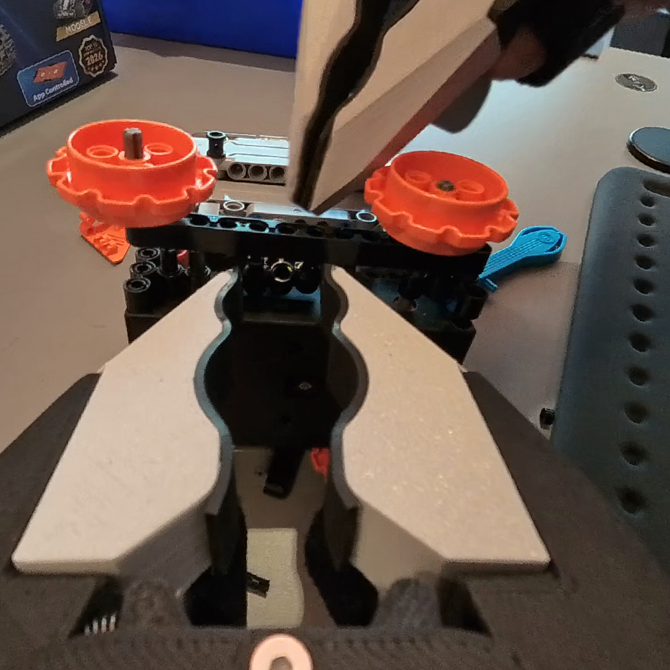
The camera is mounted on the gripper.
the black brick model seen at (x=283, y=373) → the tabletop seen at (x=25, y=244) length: 22 cm
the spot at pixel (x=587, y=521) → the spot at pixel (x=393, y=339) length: 5 cm
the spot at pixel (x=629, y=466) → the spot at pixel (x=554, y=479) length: 16 cm
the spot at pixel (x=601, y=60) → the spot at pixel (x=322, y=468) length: 53 cm
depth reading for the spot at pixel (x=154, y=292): 14 cm
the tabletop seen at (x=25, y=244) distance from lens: 28 cm
